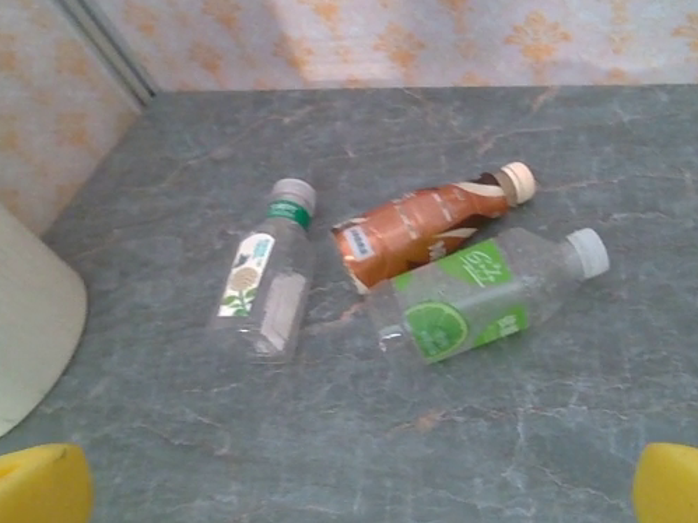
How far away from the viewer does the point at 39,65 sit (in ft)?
2.288

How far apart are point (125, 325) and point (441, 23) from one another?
0.425m

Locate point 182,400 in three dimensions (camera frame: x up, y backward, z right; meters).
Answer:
(-0.115, -0.451, -0.137)

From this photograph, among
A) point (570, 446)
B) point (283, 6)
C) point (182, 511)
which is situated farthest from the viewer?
point (283, 6)

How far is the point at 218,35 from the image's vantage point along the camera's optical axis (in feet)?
2.214

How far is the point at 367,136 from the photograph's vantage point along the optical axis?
0.566 metres

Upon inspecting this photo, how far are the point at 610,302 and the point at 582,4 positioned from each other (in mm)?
264

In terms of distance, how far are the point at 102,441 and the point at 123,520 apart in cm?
7.6

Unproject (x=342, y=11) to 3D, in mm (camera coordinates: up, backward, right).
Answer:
(260, -570, -7)

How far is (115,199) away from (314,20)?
316 millimetres

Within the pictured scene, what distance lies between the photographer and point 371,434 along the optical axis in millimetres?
377

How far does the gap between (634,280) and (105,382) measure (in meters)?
0.444

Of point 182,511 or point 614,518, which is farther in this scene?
point 182,511

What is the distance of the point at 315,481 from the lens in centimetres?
37.1

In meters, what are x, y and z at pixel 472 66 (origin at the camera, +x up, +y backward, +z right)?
(0.199, -0.556, 0.126)

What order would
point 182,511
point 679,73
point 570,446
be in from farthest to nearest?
point 679,73
point 182,511
point 570,446

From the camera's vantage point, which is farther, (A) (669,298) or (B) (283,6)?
(B) (283,6)

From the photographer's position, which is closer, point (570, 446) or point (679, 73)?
point (570, 446)

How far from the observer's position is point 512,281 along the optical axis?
1.132 ft

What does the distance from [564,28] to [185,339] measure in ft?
1.438

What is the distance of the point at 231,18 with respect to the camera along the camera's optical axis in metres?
0.644

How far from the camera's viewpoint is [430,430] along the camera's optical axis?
36.4 centimetres

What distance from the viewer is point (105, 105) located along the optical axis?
77.7 cm
